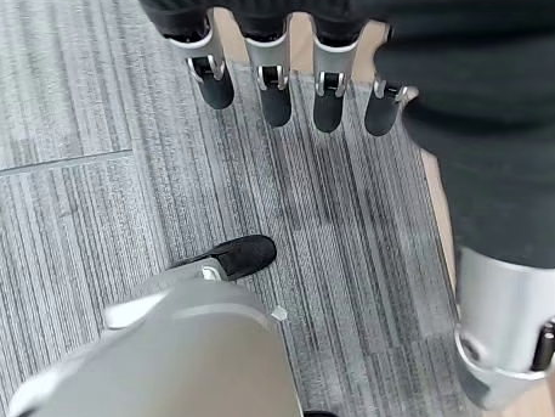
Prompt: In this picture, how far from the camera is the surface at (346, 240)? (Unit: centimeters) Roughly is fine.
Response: About 68 centimeters from the camera.

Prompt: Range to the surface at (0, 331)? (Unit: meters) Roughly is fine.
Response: Close to 0.60 meters.

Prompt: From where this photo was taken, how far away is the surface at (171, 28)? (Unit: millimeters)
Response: It's 119 millimeters away.

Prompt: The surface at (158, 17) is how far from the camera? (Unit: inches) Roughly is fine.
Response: About 4 inches from the camera.

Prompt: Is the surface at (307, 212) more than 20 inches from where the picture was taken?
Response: Yes

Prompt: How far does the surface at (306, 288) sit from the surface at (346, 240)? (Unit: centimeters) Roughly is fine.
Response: They're about 11 centimeters apart.

